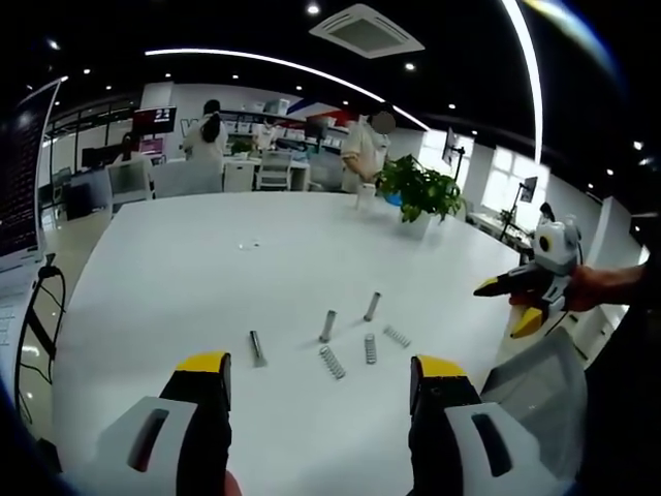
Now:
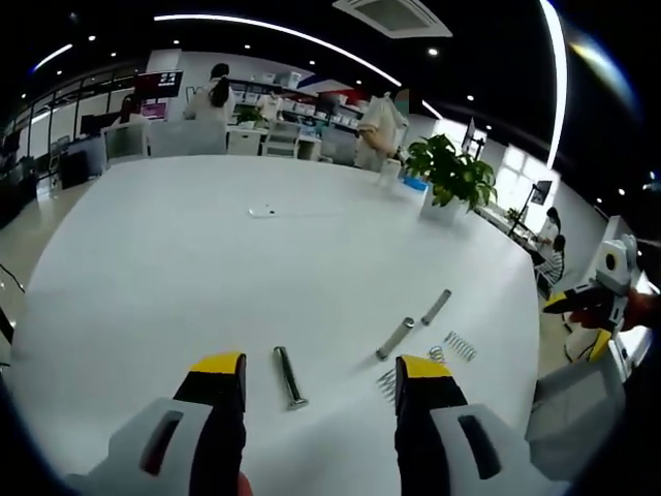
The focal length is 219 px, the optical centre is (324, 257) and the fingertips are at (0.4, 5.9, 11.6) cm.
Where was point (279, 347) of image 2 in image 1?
[252, 331]
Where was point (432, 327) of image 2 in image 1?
[373, 322]
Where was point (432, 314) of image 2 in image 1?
[371, 312]
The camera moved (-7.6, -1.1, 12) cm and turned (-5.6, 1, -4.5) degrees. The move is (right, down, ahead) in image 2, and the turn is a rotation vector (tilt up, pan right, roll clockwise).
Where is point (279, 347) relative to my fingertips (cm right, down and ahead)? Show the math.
Same point in image 1: (252, 331)
Lens distortion: small
With the camera's turn undone = (252, 331) rotated by (5.6, -1, 4.5) degrees = (245, 302)
Disparity in y = 302 - 347 = -45 px
Pixels from centre = 302 - 257 = 45 px
Depth = (focal length · move down - pixels from centre · move ahead) / disparity = (219 · (-1.1) - 45 · 12) / (-45) = (-240.9 - 540) / (-45) = -780.9 / (-45) = 17.4 cm
Right of the camera ≈ -3.9 cm
Down from the camera ≈ 7.7 cm
Offset = (right, down, depth) - fingertips = (-3.9, 7.7, 17.4) - (0.4, 5.9, 11.6) = (-4.3, 1.8, 5.8) cm
Would the fingertips close on that exact spot? no
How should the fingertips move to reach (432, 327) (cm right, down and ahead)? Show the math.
Same point in image 1: (373, 322)
Lens distortion: too large to triangulate
Depth ≈ 27.0 cm
Right of the camera ≈ 15.1 cm
Down from the camera ≈ 9.8 cm
Offset = (right, down, depth) - fingertips = (15.1, 9.8, 27.0) - (0.4, 5.9, 11.6) = (14.7, 3.9, 15.4) cm
Would the fingertips close on that exact spot? no
